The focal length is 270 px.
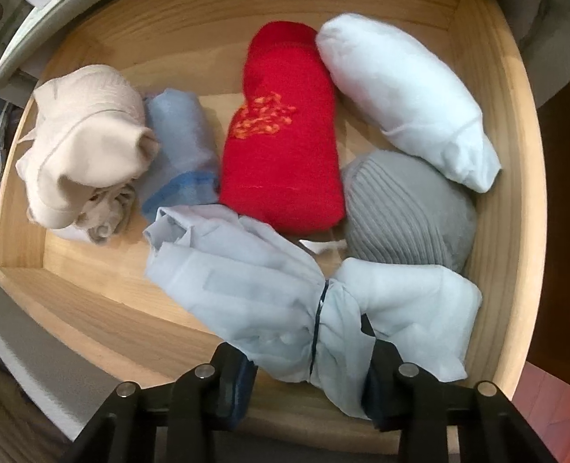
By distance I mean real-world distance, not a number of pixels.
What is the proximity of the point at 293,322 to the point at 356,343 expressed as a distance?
2.3 cm

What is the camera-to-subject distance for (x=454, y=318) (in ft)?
0.333

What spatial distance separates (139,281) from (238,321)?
5.78 inches

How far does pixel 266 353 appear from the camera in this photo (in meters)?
0.090

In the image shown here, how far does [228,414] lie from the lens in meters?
0.065

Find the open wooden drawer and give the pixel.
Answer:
(501, 135)

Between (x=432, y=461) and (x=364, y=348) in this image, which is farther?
(x=364, y=348)

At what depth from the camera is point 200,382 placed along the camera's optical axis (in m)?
0.073

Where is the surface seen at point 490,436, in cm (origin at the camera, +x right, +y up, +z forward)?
(5.4, -5.4, 4.0)

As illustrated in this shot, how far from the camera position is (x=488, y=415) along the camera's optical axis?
48 millimetres

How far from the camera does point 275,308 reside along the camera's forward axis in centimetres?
9.0

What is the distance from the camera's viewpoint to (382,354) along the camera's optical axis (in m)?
0.084

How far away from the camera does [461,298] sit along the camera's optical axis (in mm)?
103

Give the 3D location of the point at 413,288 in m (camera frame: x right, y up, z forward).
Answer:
(0.053, -0.023, 0.103)

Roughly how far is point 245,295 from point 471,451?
0.294 feet

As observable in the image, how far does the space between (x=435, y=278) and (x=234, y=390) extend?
0.093 meters
